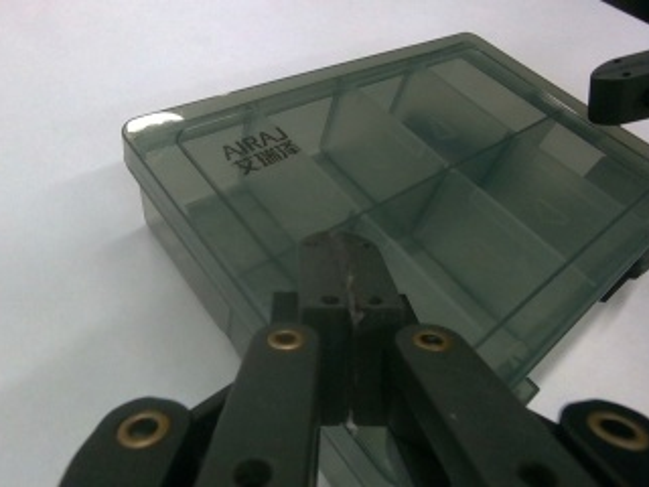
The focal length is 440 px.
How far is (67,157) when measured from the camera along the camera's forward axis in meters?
0.185

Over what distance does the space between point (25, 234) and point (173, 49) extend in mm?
152

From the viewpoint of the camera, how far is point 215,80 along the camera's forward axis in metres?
0.246

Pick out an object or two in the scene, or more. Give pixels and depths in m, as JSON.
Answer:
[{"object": "box", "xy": [428, 173], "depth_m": 0.172}]

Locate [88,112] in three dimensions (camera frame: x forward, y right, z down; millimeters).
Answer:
(206, -115, -64)

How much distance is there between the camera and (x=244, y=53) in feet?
0.886

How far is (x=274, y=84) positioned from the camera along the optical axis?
0.176 metres

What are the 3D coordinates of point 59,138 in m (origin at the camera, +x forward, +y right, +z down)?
(0.191, -0.120, -0.048)

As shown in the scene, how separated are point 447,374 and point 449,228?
0.121 m

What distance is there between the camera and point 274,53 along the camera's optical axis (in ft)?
0.912

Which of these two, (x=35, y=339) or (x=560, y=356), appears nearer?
(x=35, y=339)

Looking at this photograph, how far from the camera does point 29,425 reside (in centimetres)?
11.9

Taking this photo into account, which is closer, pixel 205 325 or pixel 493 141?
pixel 205 325

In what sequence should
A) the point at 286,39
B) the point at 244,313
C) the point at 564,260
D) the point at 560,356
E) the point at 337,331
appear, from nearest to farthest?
the point at 337,331 → the point at 244,313 → the point at 564,260 → the point at 560,356 → the point at 286,39

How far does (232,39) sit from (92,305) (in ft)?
0.662

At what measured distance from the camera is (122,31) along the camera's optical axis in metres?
0.257

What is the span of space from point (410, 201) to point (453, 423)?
126mm

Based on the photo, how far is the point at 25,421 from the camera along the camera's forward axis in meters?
0.120
